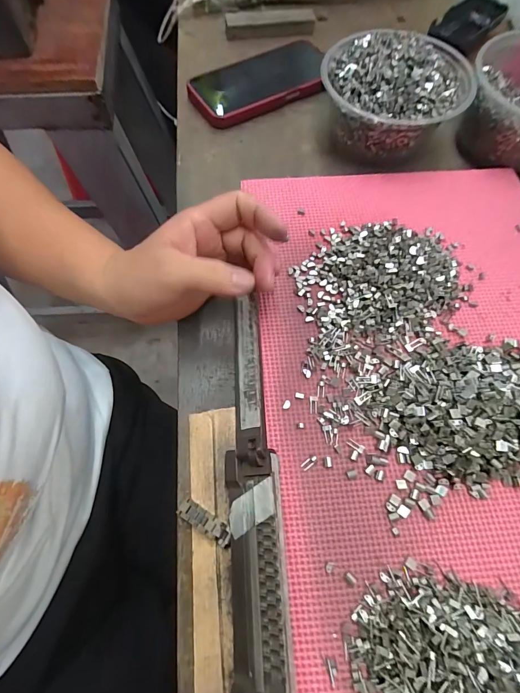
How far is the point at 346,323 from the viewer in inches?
10.77

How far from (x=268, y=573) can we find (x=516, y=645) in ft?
0.45

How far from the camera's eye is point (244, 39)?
1.504 feet

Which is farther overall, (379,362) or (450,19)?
(450,19)

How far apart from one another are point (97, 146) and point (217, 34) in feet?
0.76

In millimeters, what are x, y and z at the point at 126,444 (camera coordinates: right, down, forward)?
(-135, 101, 324)

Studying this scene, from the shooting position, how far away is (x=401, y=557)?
0.21 m

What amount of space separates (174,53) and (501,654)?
1110 mm

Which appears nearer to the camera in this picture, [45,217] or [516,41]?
[45,217]

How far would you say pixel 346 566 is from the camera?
20.5 centimetres

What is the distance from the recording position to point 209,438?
0.24 meters

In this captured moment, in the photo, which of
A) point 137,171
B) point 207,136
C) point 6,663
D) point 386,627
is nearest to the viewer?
point 386,627

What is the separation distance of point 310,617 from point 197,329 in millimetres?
218

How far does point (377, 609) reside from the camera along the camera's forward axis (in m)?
0.19

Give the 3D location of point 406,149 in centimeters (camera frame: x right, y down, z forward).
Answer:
(14.0, -18.9, 35.6)

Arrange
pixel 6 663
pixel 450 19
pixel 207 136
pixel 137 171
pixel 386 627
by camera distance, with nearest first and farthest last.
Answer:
pixel 386 627, pixel 6 663, pixel 207 136, pixel 450 19, pixel 137 171

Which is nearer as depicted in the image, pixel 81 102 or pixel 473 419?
pixel 473 419

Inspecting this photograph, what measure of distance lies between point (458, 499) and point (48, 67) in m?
0.69

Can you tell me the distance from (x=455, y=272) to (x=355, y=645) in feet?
0.91

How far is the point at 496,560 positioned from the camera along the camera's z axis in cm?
21.5

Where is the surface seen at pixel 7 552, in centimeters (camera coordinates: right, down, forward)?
(-14.9, 12.2, 18.1)

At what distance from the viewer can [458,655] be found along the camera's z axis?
0.18m

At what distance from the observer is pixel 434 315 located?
28.5cm
